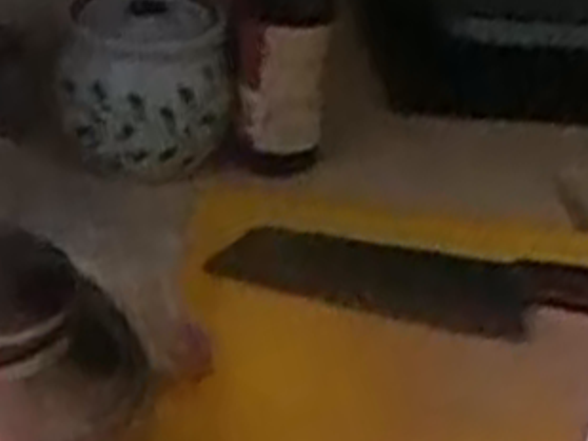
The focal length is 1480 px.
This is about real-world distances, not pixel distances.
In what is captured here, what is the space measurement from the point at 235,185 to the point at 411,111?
165mm

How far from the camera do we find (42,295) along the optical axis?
60.2 centimetres

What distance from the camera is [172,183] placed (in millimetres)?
962

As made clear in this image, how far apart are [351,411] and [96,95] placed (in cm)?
31.1

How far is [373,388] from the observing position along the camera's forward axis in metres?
0.77

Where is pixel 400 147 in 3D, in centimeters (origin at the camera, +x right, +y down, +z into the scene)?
(7.5, -5.2, 106.4)

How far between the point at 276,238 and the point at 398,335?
12.0cm

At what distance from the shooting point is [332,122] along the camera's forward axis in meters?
1.02

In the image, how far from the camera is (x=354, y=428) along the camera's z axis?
0.73 m

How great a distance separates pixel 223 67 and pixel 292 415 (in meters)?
0.30

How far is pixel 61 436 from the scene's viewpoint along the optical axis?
55.4 centimetres

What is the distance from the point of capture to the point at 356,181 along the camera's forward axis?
1027 mm

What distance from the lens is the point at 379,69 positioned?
41.85 inches

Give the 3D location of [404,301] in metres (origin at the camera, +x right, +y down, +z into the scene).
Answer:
(0.062, 0.046, 0.851)

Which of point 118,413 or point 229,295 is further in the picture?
point 229,295

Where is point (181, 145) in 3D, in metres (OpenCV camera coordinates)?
(-0.074, -0.049, 0.965)

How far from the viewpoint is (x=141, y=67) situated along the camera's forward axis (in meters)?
0.95

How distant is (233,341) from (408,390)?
94 mm

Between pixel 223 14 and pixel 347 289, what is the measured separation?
218 millimetres
